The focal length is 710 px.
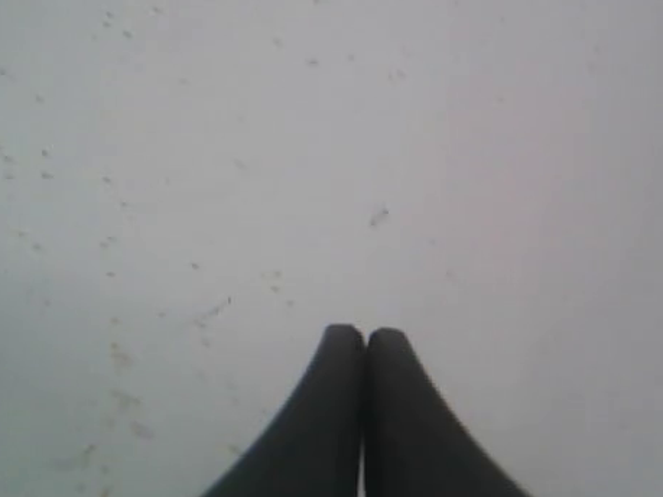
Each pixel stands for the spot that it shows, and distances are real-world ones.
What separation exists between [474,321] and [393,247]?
0.039 metres

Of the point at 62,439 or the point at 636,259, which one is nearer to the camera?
the point at 62,439

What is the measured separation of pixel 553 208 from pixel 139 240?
147mm

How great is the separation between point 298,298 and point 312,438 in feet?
0.518

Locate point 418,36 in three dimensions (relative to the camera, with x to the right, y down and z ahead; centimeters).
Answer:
(3.2, -7.9, 26.0)

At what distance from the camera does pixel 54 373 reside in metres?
0.237

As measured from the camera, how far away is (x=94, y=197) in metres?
0.244

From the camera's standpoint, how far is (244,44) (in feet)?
0.833

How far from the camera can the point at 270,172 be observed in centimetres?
25.0

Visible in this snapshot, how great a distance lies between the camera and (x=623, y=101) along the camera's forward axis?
0.264m

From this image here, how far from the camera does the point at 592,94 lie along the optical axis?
263mm

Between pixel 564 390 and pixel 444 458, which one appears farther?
pixel 564 390

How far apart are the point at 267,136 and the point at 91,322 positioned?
0.279 ft

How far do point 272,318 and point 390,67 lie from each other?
3.95 inches

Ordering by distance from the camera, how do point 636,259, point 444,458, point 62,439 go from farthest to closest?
point 636,259 → point 62,439 → point 444,458

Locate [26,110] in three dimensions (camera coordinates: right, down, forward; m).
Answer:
(-0.101, -0.046, 0.245)

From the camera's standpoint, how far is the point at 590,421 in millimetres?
249

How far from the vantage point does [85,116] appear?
24.6 cm

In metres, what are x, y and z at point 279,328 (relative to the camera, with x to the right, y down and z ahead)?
(-0.017, 0.027, 0.244)

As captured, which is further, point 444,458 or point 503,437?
point 503,437

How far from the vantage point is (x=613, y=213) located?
258 mm

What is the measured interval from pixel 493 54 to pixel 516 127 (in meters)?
0.029

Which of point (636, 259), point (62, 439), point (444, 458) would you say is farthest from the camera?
point (636, 259)
